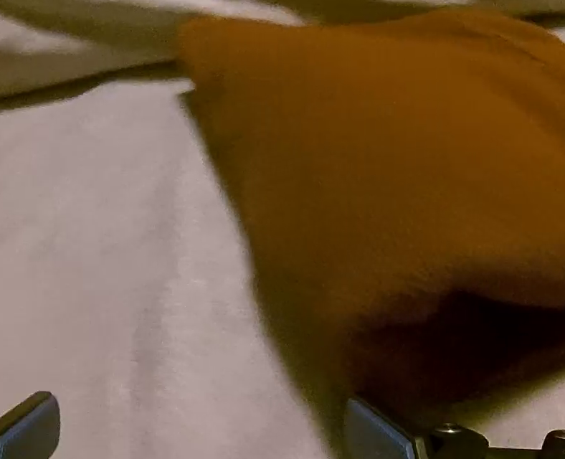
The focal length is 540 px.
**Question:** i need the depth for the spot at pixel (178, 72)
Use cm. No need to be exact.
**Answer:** Roughly 36 cm.

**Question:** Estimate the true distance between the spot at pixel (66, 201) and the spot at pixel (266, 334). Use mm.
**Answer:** Best guess: 137 mm.

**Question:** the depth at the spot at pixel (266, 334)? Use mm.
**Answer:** The spot at pixel (266, 334) sits about 206 mm away.

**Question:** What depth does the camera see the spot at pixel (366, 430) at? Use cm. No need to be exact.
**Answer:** The depth is 12 cm.

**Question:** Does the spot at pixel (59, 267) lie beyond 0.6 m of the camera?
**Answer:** no

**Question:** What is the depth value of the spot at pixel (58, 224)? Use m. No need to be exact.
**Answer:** It's about 0.26 m away.

